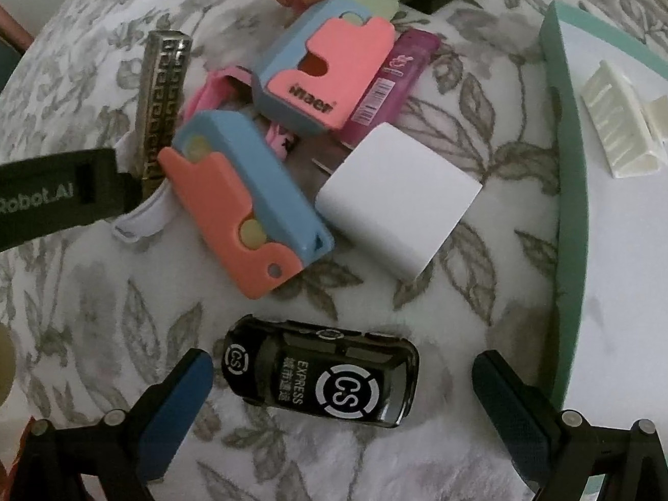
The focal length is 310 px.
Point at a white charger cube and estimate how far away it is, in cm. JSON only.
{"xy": [395, 196], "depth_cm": 9.2}
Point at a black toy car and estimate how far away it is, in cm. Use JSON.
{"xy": [307, 368], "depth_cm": 8.9}
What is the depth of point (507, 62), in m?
0.120
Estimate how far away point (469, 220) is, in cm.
11.3
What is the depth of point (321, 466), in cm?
10.6
